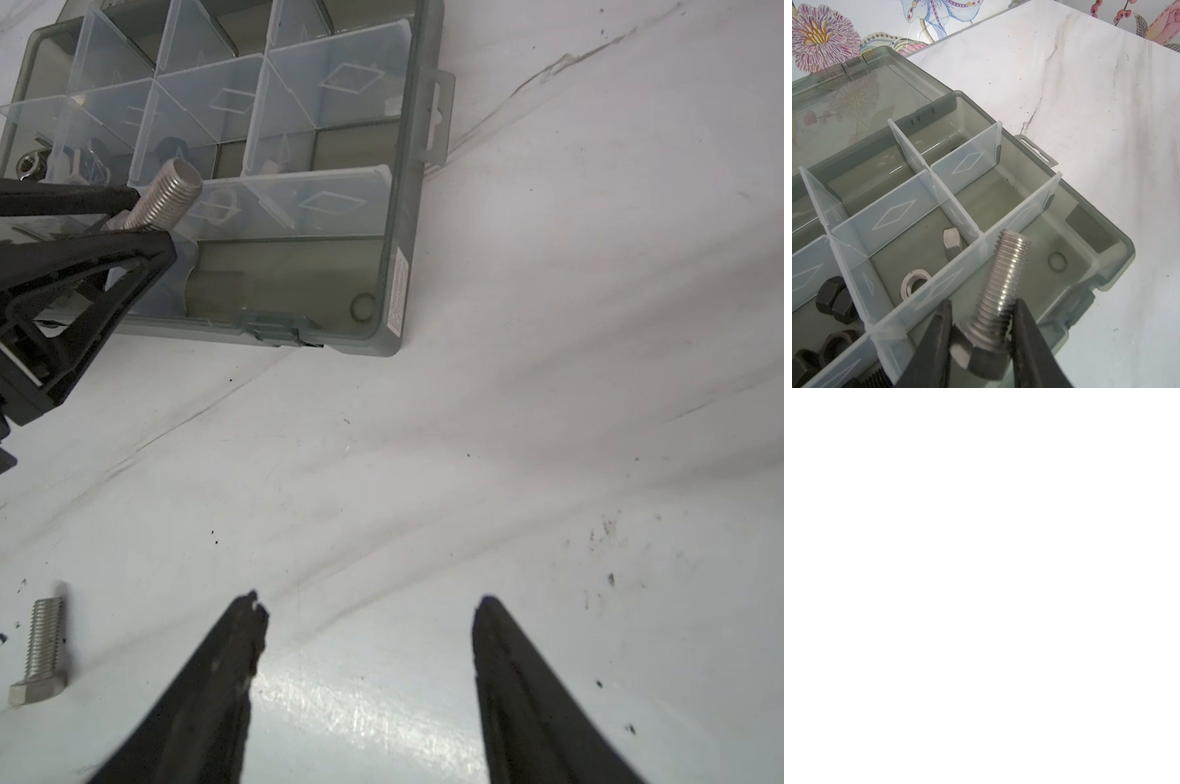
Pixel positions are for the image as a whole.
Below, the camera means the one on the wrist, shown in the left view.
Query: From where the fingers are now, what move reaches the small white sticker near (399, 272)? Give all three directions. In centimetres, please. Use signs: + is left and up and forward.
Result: (-1.9, 3.5, 13.1)
